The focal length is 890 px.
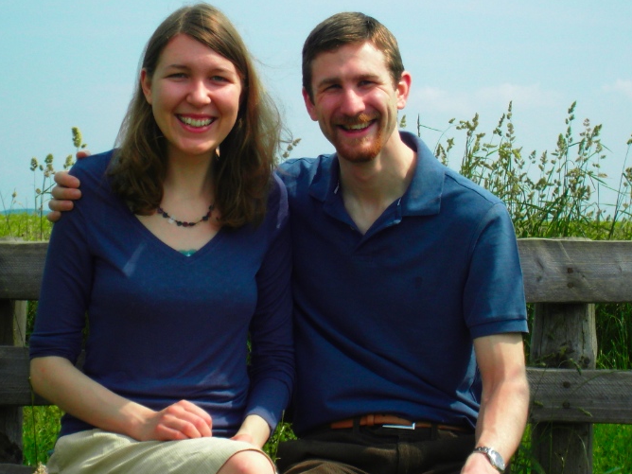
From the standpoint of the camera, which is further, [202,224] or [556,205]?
[556,205]

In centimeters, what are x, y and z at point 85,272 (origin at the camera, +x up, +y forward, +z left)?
(-11, 289, 75)

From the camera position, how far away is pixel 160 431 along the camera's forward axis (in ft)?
8.61

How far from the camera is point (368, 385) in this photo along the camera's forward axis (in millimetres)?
3040

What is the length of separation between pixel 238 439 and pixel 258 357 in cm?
42

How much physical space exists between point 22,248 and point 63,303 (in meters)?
0.69

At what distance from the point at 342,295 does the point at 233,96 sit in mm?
786

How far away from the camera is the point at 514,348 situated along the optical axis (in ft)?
9.67

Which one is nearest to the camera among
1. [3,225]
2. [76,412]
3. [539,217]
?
[76,412]

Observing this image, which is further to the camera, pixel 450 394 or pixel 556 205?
pixel 556 205

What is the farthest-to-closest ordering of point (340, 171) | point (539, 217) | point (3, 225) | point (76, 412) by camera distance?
point (3, 225), point (539, 217), point (340, 171), point (76, 412)

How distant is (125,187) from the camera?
2.93 metres

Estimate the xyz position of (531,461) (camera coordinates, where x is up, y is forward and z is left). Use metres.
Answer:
(-0.88, 3.55, -0.84)

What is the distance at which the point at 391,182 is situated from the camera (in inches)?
125

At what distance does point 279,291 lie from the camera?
3.10m

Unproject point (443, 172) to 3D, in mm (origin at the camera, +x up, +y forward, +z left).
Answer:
(227, 3153, -447)

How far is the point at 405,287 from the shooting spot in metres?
3.06

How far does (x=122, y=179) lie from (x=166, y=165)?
0.61 feet

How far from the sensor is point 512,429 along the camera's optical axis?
9.36ft

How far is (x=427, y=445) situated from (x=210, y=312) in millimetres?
835

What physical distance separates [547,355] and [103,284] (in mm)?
1810

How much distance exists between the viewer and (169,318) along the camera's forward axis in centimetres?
283
